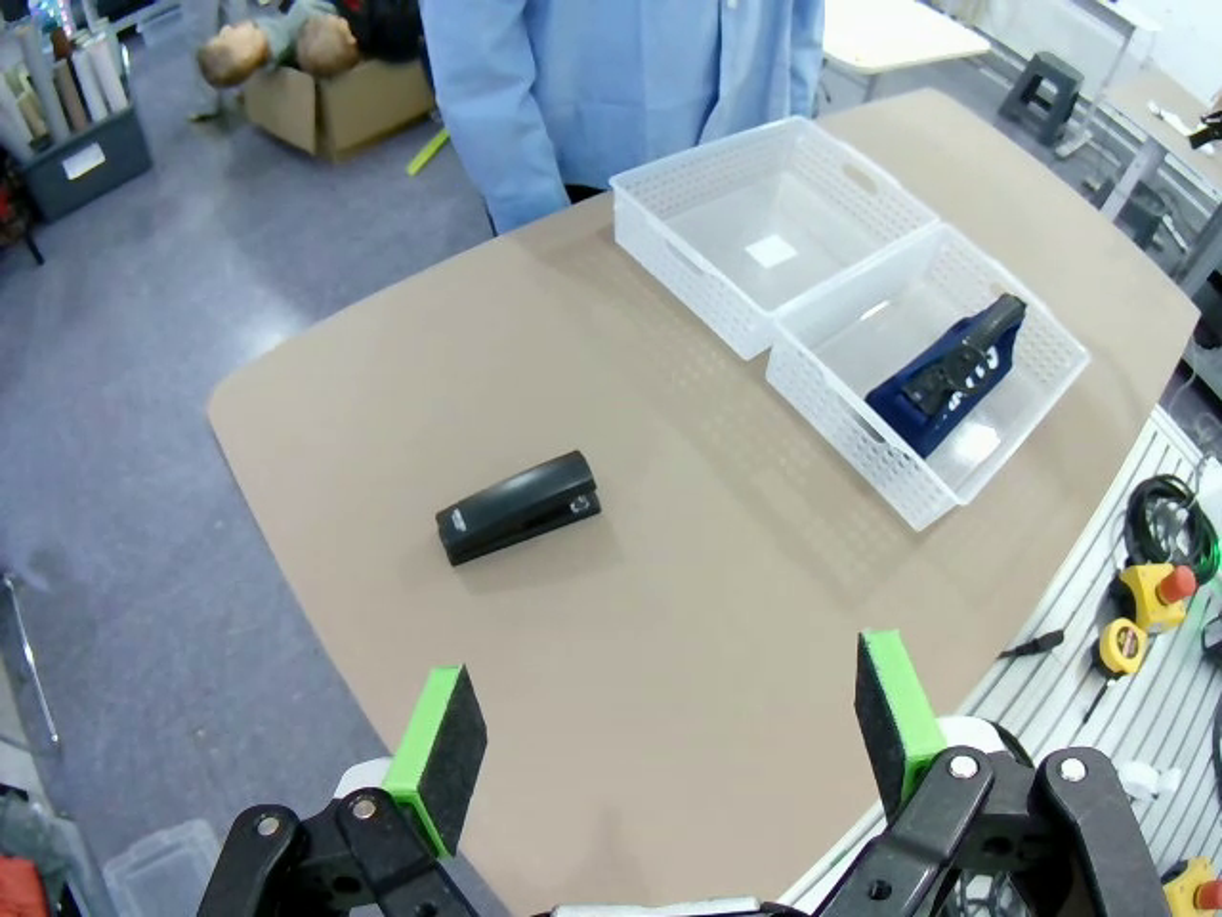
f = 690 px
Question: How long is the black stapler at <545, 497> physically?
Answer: around 11.5 cm

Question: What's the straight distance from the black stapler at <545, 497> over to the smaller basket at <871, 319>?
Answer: They're about 39.9 cm apart.

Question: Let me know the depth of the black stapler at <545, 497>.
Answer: Maybe 47.8 cm.

